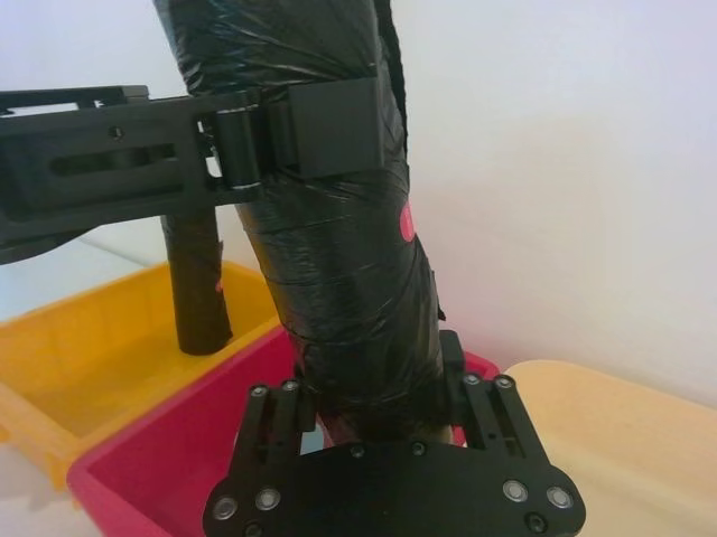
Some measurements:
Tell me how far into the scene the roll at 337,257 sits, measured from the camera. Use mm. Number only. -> 115
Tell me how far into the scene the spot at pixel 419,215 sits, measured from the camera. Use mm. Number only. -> 394
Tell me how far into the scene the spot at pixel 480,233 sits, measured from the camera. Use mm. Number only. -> 371
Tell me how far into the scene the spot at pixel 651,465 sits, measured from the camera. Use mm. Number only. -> 333
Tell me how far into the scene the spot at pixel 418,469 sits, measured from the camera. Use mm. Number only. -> 110
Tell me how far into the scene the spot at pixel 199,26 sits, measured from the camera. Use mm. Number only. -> 92
